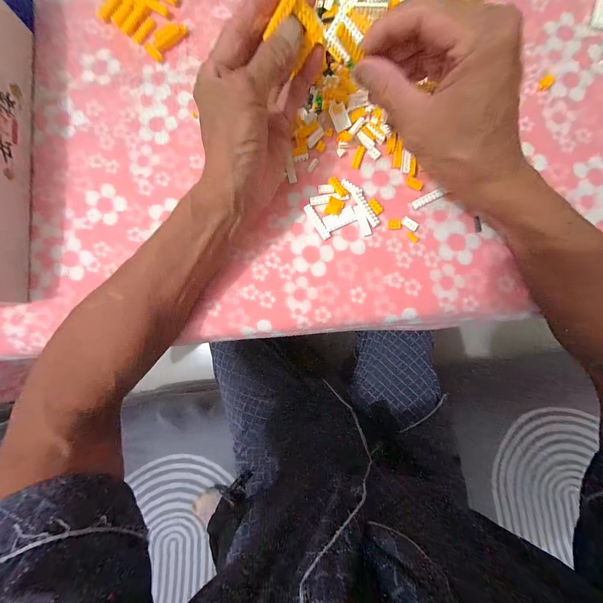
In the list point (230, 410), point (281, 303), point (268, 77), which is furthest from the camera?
point (230, 410)

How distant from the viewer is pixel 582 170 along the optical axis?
26.7cm

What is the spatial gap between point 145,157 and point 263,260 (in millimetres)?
174

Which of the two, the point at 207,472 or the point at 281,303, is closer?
the point at 281,303

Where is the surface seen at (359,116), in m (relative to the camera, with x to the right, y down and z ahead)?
(0.059, -0.190, 0.270)

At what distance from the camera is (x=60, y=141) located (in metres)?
0.290

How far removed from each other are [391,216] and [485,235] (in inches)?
3.73

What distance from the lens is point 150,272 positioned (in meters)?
0.213

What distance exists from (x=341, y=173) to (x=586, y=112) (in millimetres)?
255

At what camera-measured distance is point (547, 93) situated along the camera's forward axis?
273 mm

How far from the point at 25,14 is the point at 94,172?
0.204 metres

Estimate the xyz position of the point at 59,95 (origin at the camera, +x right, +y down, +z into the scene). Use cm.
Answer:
(-26.8, -22.9, 29.2)

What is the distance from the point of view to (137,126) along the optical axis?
0.290m

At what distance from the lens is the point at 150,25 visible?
11.64 inches

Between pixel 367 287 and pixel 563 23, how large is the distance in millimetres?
352

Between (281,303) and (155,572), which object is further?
(155,572)

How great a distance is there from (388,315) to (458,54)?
7.56 inches

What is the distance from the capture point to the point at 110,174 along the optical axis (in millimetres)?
283

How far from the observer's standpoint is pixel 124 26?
29.3 cm

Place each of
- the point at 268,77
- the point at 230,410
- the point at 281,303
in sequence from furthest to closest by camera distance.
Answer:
the point at 230,410 > the point at 281,303 > the point at 268,77

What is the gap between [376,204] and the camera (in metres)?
0.266

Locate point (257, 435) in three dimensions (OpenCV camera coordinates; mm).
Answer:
(-78, 239, 469)

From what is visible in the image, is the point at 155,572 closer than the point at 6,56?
No
